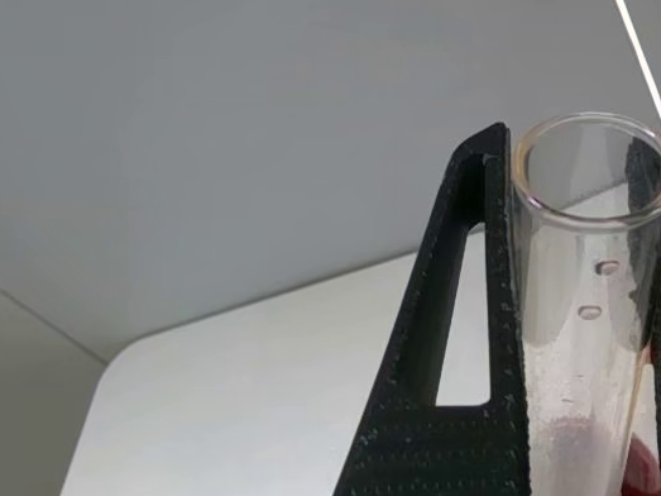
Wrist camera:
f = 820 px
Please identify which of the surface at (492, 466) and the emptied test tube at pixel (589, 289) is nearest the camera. The surface at (492, 466).
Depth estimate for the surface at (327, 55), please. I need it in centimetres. 39.1 centimeters.
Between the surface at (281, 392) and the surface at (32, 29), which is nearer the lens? The surface at (32, 29).
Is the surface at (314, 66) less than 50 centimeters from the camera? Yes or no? Yes.
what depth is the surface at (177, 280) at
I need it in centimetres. 54.2 centimeters.
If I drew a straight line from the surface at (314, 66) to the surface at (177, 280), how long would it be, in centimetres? 19.8 centimeters.
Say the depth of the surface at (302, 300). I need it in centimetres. 52.0 centimeters.
